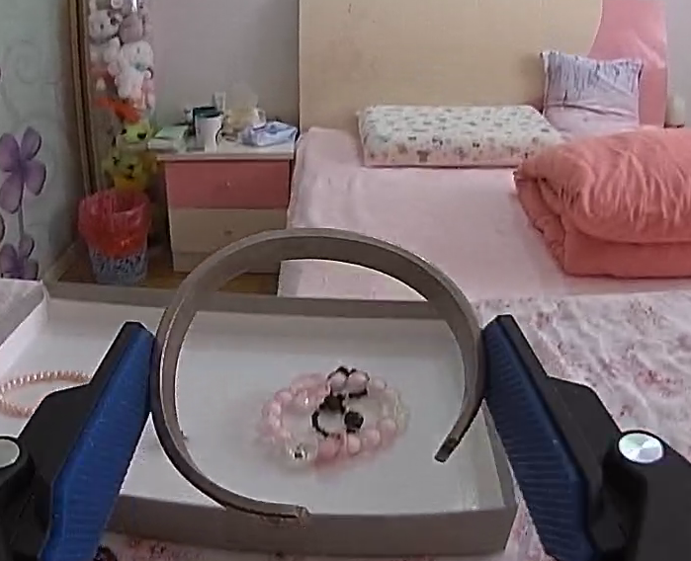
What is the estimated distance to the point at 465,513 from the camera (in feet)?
0.853

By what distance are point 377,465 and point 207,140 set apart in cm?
186.2

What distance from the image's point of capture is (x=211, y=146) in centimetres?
201.6

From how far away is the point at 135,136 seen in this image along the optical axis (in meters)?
2.076

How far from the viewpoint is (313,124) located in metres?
2.217

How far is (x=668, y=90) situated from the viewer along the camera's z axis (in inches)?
89.51

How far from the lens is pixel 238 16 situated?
211.8 centimetres

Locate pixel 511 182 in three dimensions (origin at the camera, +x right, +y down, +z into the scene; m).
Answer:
(0.486, -0.276, 1.720)

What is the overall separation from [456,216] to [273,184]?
744 mm

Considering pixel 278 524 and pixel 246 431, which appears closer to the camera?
pixel 278 524

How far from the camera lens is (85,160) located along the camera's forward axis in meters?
2.290

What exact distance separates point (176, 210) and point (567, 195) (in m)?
1.352

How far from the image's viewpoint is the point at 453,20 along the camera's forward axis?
2.079m

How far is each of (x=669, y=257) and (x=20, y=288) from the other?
46.24 inches

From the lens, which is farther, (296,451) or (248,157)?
(248,157)

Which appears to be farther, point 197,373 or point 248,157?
point 248,157

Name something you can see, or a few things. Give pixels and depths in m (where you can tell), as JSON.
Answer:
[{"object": "pink bracelet", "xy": [336, 417]}, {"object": "wide grey open cuff", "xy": [323, 370], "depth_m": 0.418}, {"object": "peach bracelet", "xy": [41, 377]}]

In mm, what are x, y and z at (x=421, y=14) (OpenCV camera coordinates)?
(287, -964, 2070)
